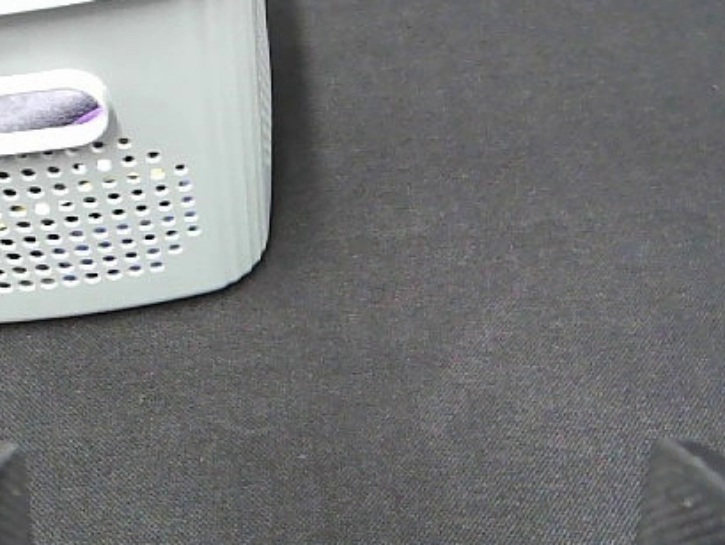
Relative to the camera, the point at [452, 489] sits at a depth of 37.1 cm.
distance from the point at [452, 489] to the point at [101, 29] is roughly 22.8 cm
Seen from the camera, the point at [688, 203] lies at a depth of 47.8 cm.
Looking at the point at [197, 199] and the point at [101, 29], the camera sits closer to the point at [101, 29].
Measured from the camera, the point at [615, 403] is 39.8 cm away.
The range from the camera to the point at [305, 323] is 42.5 cm.
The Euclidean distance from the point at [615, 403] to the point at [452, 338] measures 7.9 cm.
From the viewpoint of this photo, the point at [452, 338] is 42.0 cm away.
